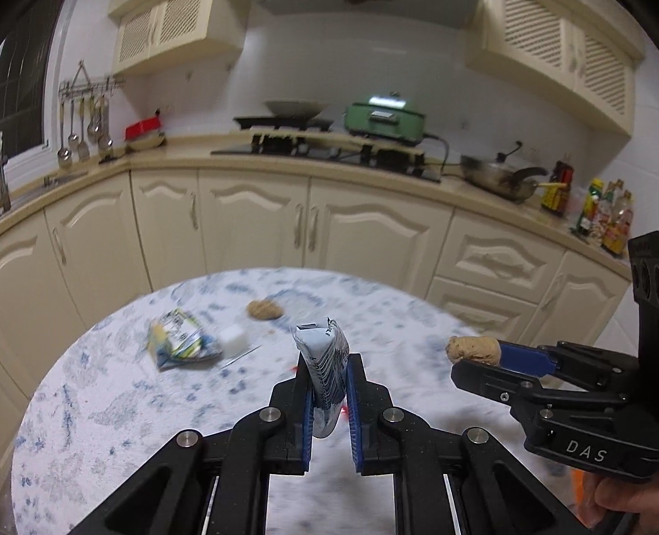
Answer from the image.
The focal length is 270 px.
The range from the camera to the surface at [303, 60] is 106.2 cm.
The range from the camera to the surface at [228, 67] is 113.2 cm.
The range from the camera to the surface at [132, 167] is 88.0 cm.
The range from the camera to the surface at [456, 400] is 22.8 cm.
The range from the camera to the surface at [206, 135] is 132.8 cm.
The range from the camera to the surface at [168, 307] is 30.3 cm.
